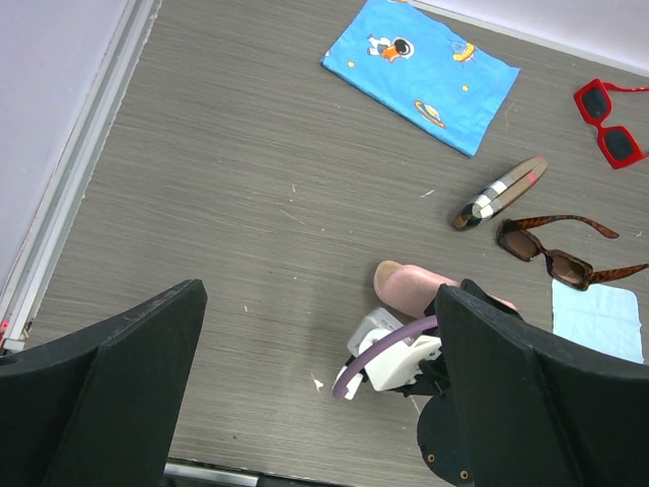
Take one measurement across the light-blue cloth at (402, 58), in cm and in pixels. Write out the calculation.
Actual size ≈ 25.9 cm
Opposite edges: (349, 27), (495, 113)
Size in pixels = √((495 − 349)² + (113 − 27)²) = 169 px
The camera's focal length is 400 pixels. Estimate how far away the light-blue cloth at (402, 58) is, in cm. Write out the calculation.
Distance from the camera = focal length × actual size ÷ size in pixels = 400 × 25.9 ÷ 169 = 61.3 cm
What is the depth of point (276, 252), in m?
0.494
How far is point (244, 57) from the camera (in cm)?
56.4
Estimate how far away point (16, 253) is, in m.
0.454
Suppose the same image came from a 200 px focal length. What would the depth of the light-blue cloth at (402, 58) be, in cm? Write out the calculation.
Distance from the camera = focal length × actual size ÷ size in pixels = 200 × 25.9 ÷ 169 = 30.7 cm
